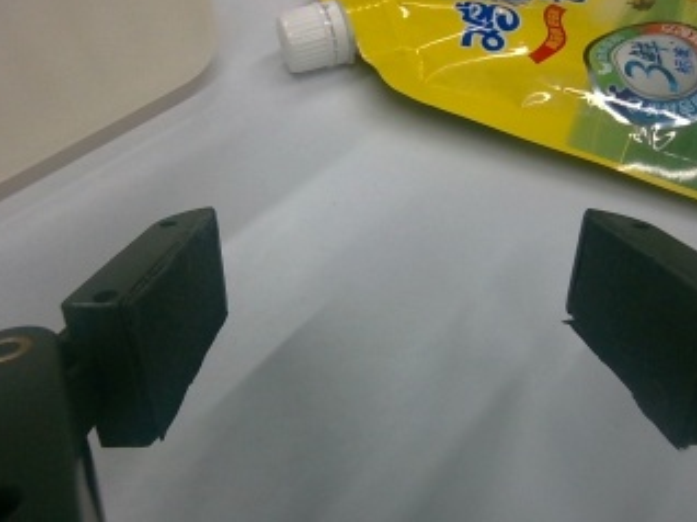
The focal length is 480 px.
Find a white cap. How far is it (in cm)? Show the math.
Location: (314, 33)
Endpoints: (282, 42), (349, 29)
Size in pixels = √((349 − 282)² + (42 − 29)²) = 68 px
True size ≈ 2.2 cm
Distance from the camera = focal length × true size / size in pixels = 480 × 2.2 / 68 = 15.5 cm
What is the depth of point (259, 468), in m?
0.100
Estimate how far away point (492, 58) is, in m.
0.151
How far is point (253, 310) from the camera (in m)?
0.120
